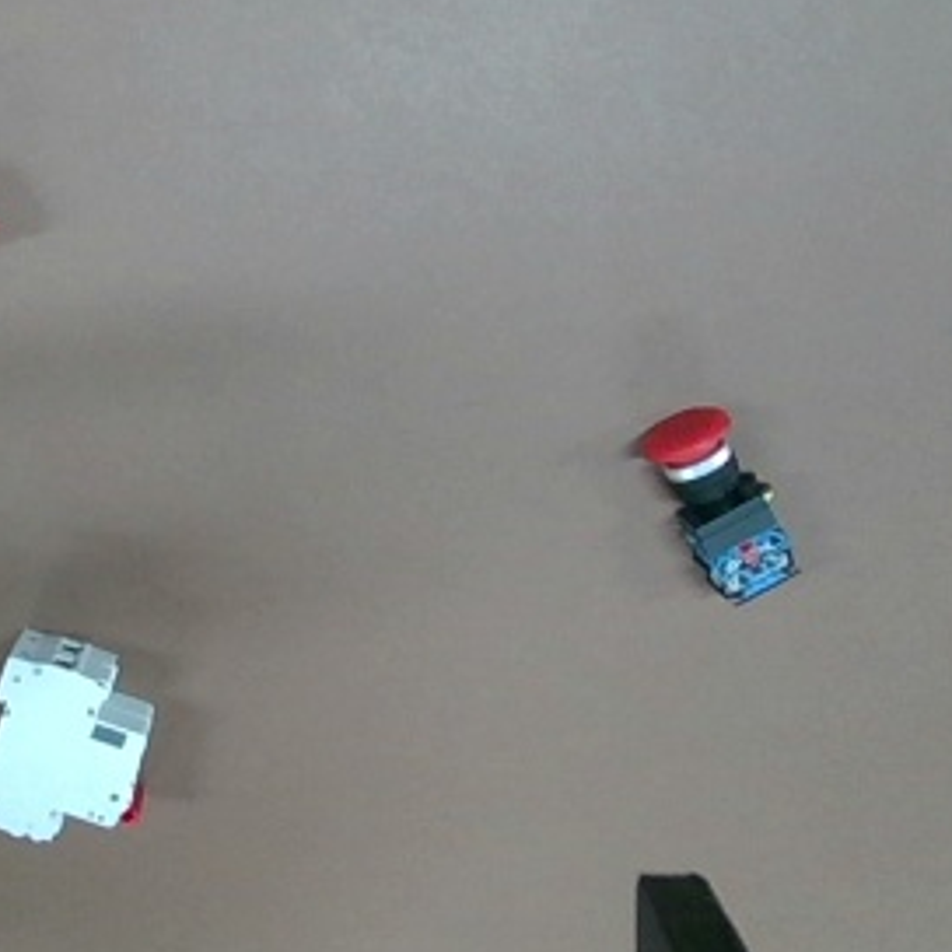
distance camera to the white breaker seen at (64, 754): 22 inches
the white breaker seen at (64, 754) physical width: 2 inches
